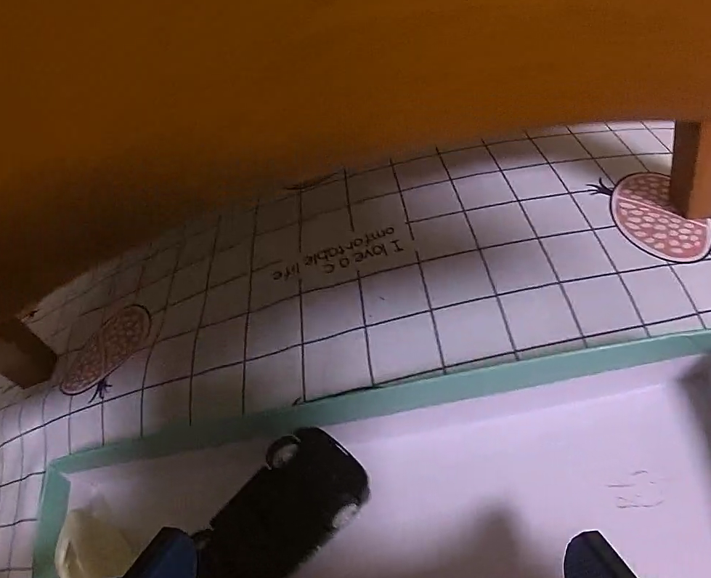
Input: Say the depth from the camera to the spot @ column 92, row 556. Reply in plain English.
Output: Roughly 12.7 centimeters.
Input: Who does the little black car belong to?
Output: The photo doesn't show who owns the car, so I can't tell.
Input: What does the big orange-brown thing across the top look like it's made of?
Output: It looks like it's made of wood.
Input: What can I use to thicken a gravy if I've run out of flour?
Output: Cornstarch mixed with cold water.
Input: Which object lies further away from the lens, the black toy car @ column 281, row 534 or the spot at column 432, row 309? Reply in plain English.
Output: Farther: the spot at column 432, row 309
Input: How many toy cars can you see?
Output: Just one.
